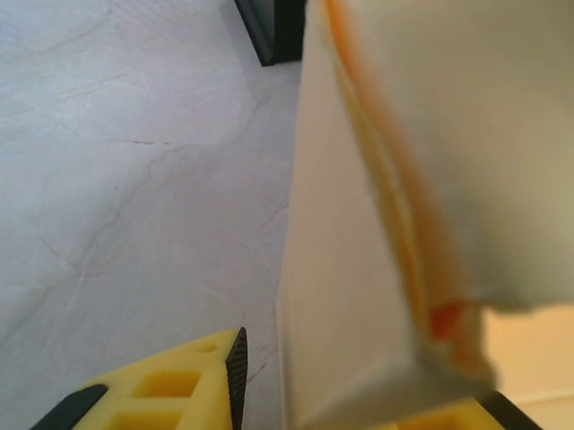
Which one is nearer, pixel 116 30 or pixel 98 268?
pixel 98 268

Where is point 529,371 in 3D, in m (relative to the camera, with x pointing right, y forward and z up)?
(0.077, 0.108, -0.048)

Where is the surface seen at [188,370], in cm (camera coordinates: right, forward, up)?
(-1.8, 6.9, -3.1)

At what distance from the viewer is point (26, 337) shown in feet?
0.362

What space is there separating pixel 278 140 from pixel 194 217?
0.057 meters

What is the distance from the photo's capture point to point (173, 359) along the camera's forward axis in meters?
0.072

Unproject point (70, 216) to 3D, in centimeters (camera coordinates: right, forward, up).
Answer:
(-8.4, 13.8, 0.0)

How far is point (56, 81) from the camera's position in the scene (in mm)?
189

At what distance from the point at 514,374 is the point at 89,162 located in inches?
7.10

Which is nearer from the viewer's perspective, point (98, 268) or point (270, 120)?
point (98, 268)

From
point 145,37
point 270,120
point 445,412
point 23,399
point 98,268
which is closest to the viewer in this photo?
point 445,412

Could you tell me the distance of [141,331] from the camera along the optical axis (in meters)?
0.113

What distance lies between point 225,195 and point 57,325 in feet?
0.244

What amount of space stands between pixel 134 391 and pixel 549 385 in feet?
0.396

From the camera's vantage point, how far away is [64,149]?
16.0 cm

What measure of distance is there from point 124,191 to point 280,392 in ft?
0.329

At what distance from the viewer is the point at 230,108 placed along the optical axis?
0.181m

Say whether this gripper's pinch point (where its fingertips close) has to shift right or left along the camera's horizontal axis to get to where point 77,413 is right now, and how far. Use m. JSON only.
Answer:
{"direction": "left", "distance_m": 0.033}

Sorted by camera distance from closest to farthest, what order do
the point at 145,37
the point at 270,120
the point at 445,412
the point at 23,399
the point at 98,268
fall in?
the point at 445,412, the point at 23,399, the point at 98,268, the point at 270,120, the point at 145,37

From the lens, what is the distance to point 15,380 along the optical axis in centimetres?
10.3

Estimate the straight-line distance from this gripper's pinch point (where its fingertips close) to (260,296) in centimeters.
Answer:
3.1

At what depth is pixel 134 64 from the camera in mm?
201

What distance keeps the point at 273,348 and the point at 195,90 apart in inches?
5.56

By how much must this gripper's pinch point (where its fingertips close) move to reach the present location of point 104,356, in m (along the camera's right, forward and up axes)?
(-0.056, 0.015, -0.008)

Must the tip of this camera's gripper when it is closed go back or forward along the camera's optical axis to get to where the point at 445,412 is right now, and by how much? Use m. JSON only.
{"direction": "back", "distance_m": 0.035}

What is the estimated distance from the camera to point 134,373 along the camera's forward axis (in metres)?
0.066

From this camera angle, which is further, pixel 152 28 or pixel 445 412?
pixel 152 28
